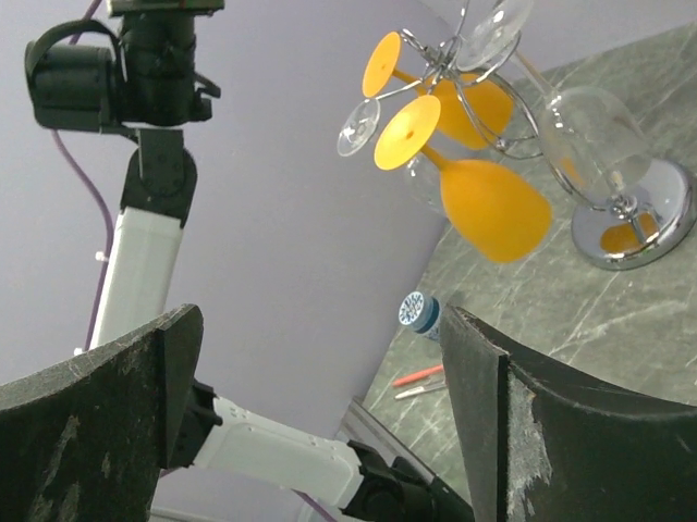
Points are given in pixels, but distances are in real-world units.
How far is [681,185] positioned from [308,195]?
0.53 meters

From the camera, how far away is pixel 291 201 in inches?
32.14

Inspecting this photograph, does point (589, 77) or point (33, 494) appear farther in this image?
point (589, 77)

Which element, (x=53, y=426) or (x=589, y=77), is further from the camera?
(x=589, y=77)

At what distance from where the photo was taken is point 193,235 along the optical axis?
75.9 cm

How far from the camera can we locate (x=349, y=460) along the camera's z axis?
0.56 meters

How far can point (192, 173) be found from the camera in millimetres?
412

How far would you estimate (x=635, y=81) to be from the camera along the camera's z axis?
2.216ft

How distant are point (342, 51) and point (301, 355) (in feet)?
1.78

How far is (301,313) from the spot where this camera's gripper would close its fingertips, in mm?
703

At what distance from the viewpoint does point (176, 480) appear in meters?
0.80

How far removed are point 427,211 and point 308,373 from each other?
15.03 inches

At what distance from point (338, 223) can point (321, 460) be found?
434mm

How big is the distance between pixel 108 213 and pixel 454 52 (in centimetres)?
54.6

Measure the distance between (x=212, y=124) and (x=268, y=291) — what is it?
0.958 feet

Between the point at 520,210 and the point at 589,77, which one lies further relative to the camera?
the point at 589,77

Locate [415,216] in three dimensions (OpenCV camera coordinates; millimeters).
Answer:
(128, -85, 913)

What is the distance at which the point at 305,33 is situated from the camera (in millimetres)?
796

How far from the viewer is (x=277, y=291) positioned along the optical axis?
82.3 cm

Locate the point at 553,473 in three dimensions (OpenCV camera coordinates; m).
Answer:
(0.031, 0.032, 0.071)

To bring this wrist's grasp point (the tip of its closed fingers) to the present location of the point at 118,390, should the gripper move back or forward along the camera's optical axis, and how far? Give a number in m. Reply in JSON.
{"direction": "back", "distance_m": 0.058}

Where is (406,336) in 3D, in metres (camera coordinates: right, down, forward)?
(0.105, 0.137, 0.863)

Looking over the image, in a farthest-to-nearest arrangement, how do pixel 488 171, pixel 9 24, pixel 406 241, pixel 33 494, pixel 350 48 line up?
pixel 406 241 > pixel 350 48 > pixel 9 24 > pixel 488 171 > pixel 33 494

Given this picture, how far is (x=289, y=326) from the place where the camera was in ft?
2.75

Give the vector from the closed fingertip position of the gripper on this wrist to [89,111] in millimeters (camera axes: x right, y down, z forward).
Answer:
(-202, -140, 227)

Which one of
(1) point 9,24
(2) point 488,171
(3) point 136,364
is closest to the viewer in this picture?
(3) point 136,364

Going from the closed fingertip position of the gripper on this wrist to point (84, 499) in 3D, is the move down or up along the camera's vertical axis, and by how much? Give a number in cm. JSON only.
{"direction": "down", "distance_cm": 2.3}
